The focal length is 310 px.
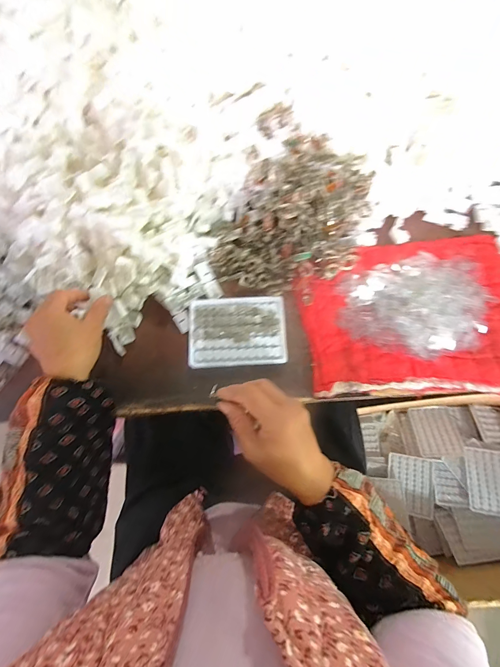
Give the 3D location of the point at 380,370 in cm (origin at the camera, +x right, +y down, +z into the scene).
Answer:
(17.3, 4.9, 41.1)

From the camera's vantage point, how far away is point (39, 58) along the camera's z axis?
37.3 cm

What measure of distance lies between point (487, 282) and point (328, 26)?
415 millimetres

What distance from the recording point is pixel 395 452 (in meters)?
0.758

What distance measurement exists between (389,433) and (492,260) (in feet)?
1.619

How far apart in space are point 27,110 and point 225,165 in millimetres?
264

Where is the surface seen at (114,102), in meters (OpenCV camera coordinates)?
(-0.177, -0.303, 0.405)

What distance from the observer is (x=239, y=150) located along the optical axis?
44.7 cm

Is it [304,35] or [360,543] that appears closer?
[360,543]

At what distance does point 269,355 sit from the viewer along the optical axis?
0.415 metres

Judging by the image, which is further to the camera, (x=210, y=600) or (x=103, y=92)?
(x=103, y=92)

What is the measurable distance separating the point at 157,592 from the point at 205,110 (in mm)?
552

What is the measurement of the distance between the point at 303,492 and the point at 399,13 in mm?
614

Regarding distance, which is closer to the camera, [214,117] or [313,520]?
[313,520]

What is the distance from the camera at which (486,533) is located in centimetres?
64.6

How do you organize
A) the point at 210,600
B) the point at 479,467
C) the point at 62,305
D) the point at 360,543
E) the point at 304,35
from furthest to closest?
the point at 479,467, the point at 304,35, the point at 62,305, the point at 360,543, the point at 210,600

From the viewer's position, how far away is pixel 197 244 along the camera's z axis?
44.5 centimetres

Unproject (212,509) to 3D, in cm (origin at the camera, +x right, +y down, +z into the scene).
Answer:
(-5.5, 26.0, 45.6)

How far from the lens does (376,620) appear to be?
0.971ft

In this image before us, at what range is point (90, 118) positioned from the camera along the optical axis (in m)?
0.411

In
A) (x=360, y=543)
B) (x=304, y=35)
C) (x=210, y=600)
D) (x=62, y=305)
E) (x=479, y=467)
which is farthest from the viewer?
(x=479, y=467)

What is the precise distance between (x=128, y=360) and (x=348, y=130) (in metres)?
0.457

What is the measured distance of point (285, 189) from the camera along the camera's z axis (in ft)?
1.409
